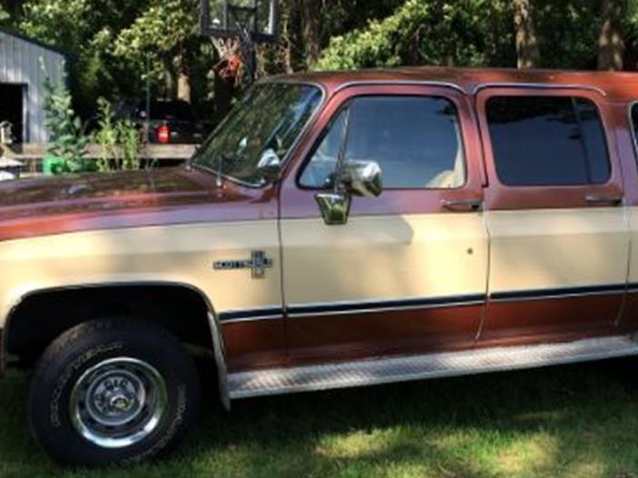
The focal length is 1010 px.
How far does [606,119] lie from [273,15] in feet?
14.9

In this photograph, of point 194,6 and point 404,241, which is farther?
point 194,6

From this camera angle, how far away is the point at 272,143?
542cm

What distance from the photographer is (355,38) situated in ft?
62.8

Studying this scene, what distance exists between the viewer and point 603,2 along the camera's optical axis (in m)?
21.2

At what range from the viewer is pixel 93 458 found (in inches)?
193

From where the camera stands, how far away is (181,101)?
37012 mm

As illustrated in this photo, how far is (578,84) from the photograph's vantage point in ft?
19.3

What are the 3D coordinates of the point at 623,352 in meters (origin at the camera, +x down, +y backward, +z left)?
(0.67, -5.79, -1.80)

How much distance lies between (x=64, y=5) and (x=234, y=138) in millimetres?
34818

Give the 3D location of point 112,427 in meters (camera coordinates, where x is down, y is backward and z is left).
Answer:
(0.92, -4.98, 0.99)

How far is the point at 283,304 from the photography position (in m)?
5.11

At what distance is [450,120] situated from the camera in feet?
18.1

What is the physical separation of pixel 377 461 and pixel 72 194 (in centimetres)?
208

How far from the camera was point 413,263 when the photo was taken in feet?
17.3

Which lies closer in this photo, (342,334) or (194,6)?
(342,334)

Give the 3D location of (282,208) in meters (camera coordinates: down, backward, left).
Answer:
(-0.15, -5.09, 0.18)

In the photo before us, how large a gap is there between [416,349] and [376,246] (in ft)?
2.15

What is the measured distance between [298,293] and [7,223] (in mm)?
1397

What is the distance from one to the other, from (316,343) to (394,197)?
0.87 metres
